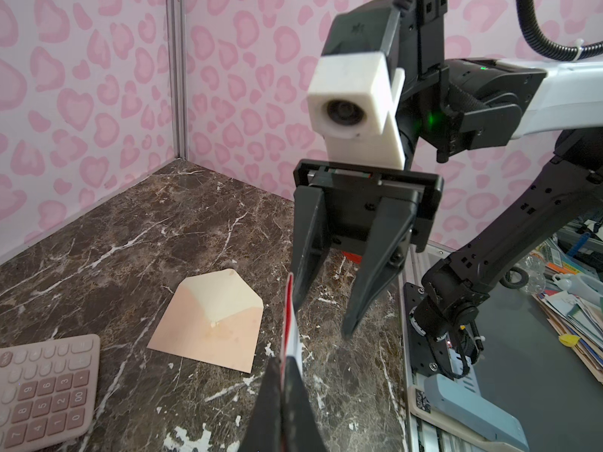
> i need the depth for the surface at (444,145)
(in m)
0.228 metres
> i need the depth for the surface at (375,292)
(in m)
0.164 metres
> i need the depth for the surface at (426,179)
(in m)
0.166 metres
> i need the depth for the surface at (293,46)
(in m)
0.621 metres
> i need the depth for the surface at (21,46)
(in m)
0.361 metres
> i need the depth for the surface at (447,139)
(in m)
0.221 metres
